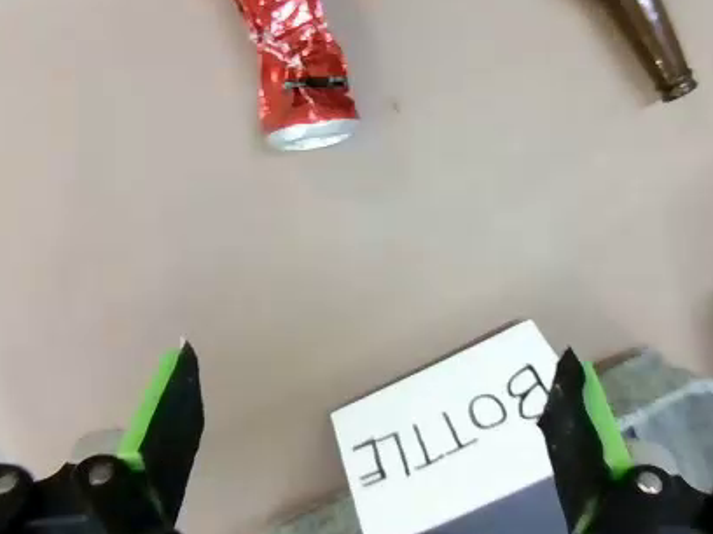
Input: Find the distance between the point at (430, 360) and the camera.
A: 31.3 cm
B: 21.5 cm
Output: A
Input: Next, the distance between the point at (430, 360) and the point at (380, 403).
A: 3.5 cm
B: 5.9 cm
Output: A
Input: Range to the point at (380, 403)?
A: 53.1 cm
B: 17.0 cm
C: 30.1 cm
Output: C
Input: Determine the distance from the point at (670, 114) to the point at (280, 163).
A: 29.3 cm
B: 9.7 cm
C: 14.0 cm
D: 20.3 cm
Output: D
Input: Tell me how much more distant the point at (95, 335) is than the point at (290, 81).
A: 4.4 cm
B: 2.7 cm
Output: A
Input: Give the depth of the point at (413, 123) relative to the camera.
A: 29.1 cm
B: 54.9 cm
C: 8.1 cm
D: 15.4 cm
Output: A
Input: From this vantage point, how far off is the point at (670, 114)?
A: 56.3 cm
B: 29.6 cm
Output: B
Input: What depth would a depth sensor at the camera report for the point at (280, 163)?
A: 41.7 cm
B: 29.3 cm
C: 59.3 cm
D: 84.4 cm
Output: B
